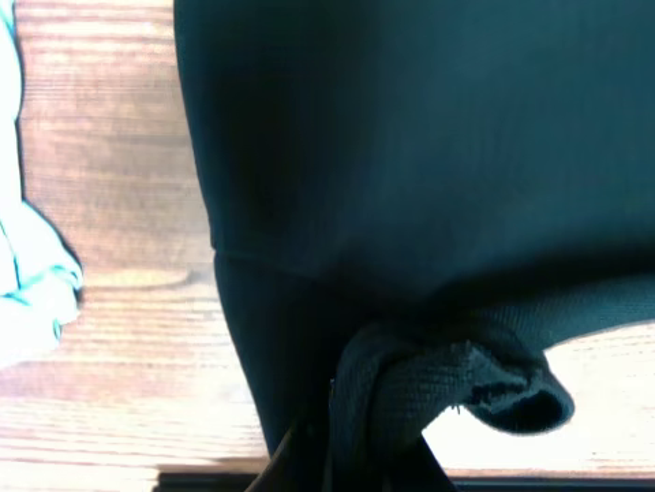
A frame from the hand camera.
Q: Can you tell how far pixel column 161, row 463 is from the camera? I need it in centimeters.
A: 39.7 centimeters.
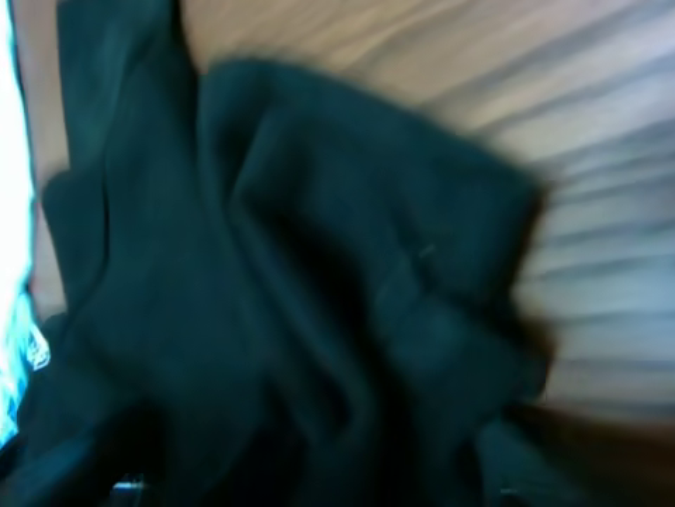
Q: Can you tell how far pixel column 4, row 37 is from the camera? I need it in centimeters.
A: 35.0 centimeters.
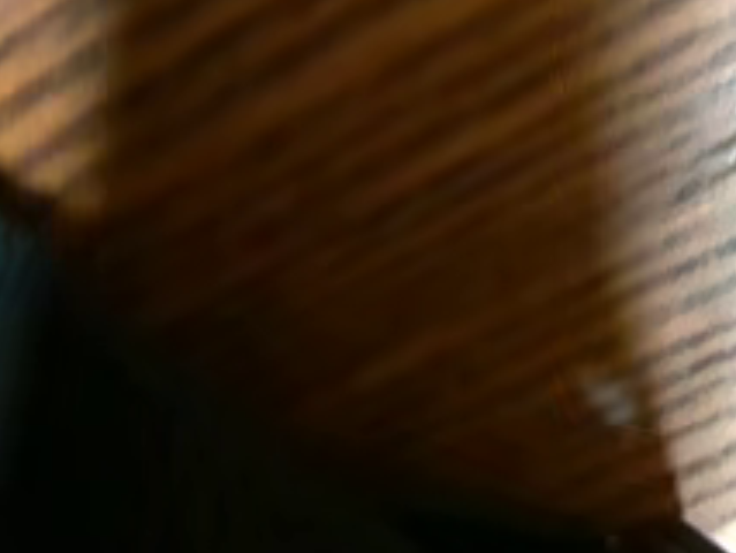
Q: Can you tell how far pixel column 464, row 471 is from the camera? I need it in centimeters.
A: 9.5 centimeters.
